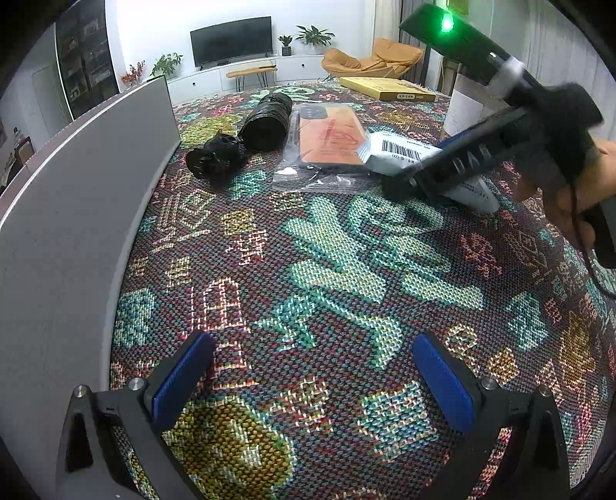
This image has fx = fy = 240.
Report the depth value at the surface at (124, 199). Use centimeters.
The depth is 13.2 centimeters.
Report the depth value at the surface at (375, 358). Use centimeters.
The depth is 10.4 centimeters.
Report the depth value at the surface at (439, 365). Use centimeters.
The depth is 8.0 centimeters.
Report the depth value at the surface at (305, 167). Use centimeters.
The depth is 18.5 centimeters.
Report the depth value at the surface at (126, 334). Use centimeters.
The depth is 10.6 centimeters.
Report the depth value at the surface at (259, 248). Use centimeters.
The depth is 14.2 centimeters.
